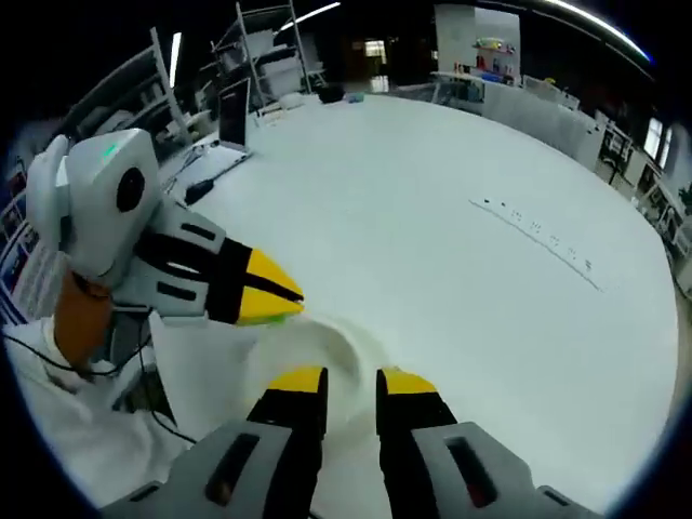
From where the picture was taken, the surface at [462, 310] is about 239 mm away.
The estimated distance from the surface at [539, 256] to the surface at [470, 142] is 408 mm.
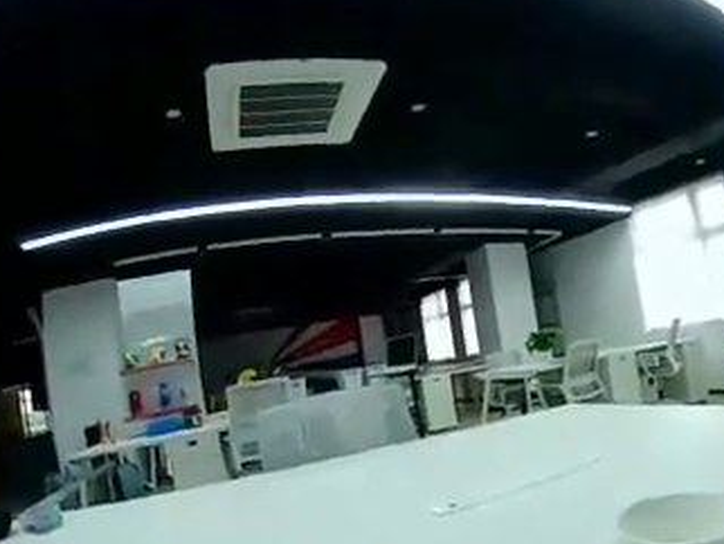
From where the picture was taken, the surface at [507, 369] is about 4327 mm away.
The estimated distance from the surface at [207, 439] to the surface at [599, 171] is 4256 mm.
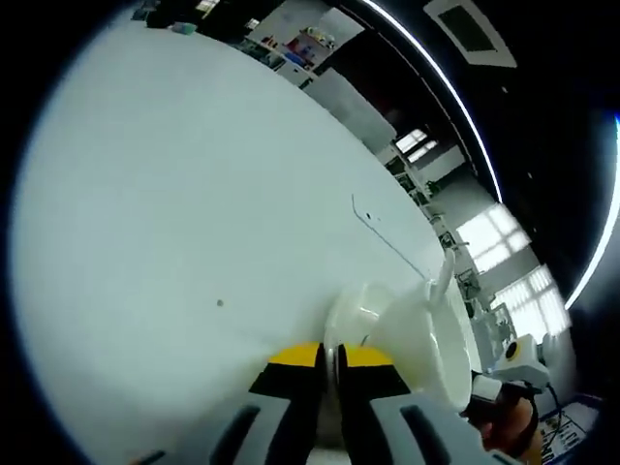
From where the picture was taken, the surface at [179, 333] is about 71 mm away.
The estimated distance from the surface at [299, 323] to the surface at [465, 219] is 6101 mm.
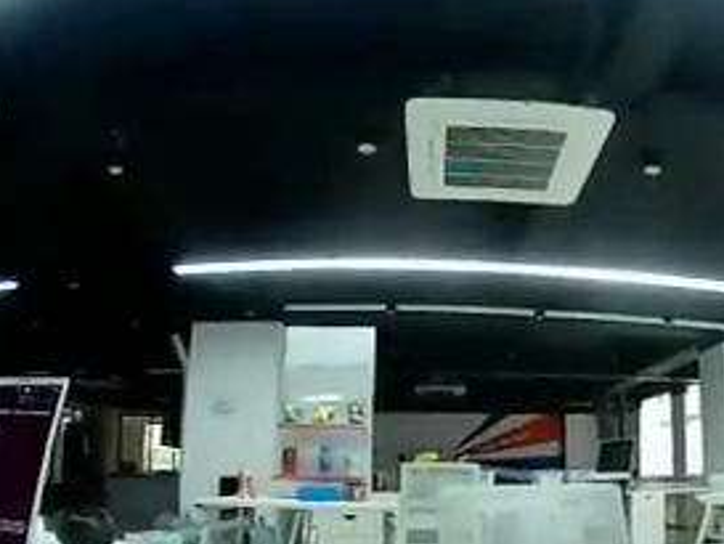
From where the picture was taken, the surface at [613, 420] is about 5207 mm away.
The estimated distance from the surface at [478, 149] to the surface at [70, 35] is 2050 mm.
